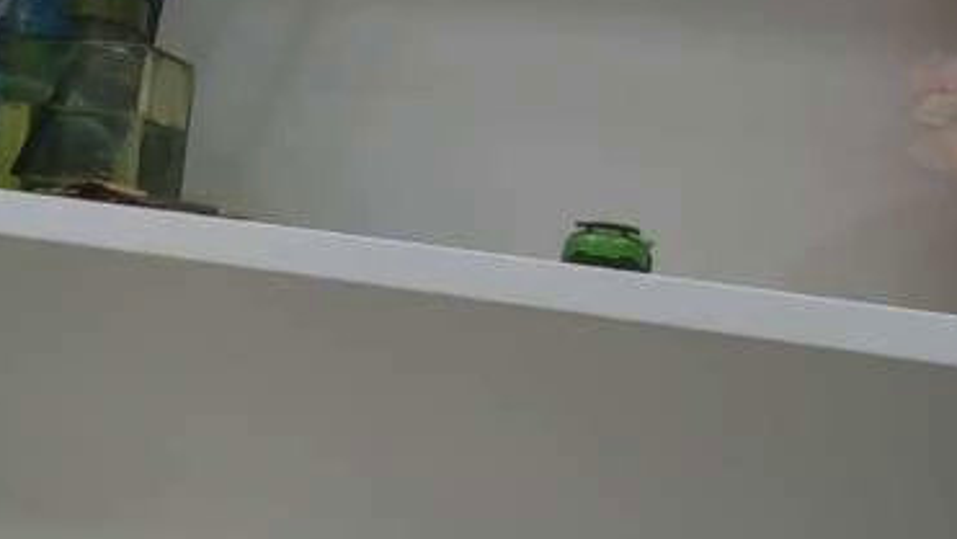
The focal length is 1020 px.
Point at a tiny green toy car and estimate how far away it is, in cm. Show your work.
Pixel: (615, 246)
Edge pixels: (567, 239), (652, 250)
Size in pixels = sqrt((652 - 567)**2 + (250 - 239)**2) = 86 px
Real size ~ 3.7 cm
Distance = focal length * real size / size in pixels = 1020 * 3.7 / 86 = 43.9 cm
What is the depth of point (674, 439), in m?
0.618
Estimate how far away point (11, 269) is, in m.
0.672
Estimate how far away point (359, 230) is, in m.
0.636
